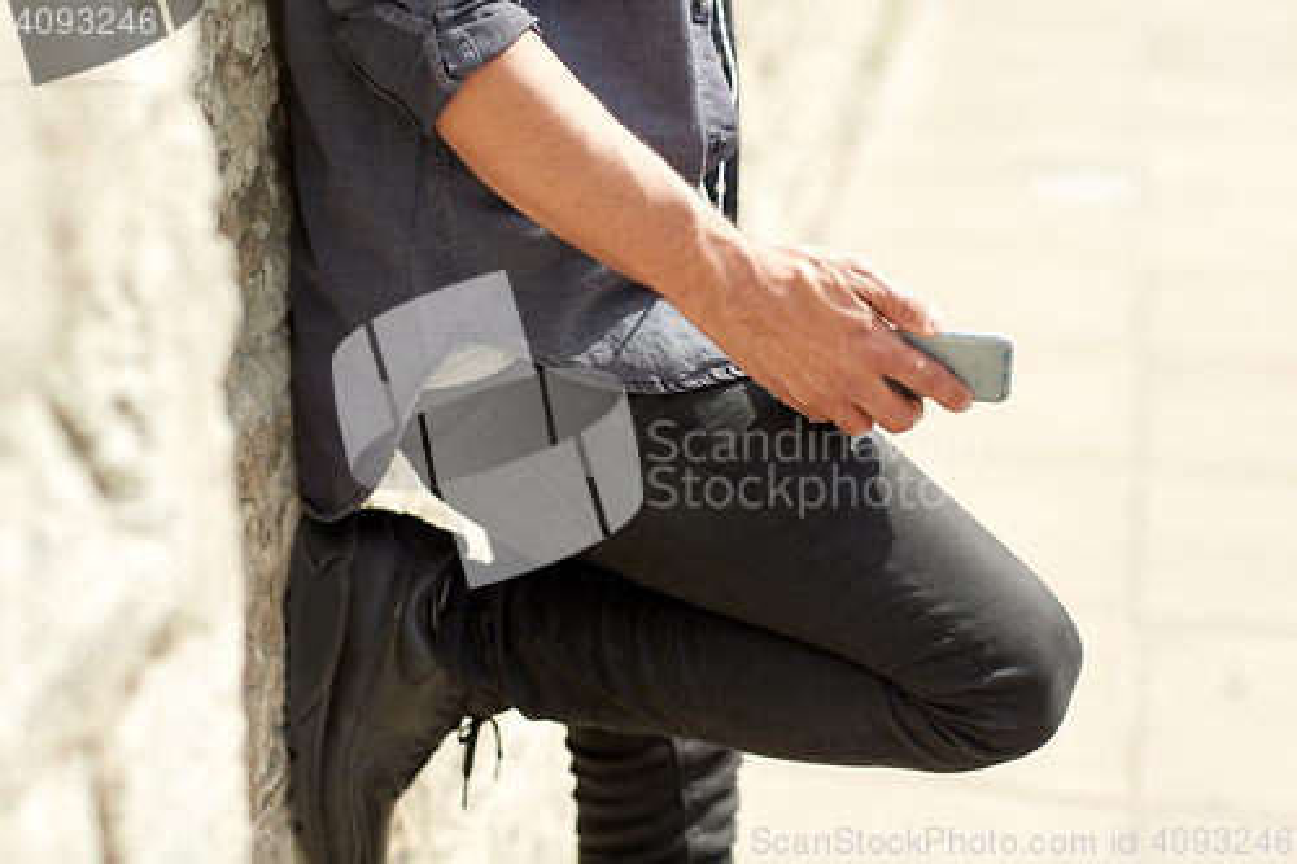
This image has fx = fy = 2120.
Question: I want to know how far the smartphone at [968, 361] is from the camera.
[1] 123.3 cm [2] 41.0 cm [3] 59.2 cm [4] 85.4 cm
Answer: 1

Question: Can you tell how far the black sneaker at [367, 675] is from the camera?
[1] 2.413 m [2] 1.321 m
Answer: 2

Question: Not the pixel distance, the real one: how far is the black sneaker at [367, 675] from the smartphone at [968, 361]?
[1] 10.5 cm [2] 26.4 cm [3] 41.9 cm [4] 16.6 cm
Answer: 3

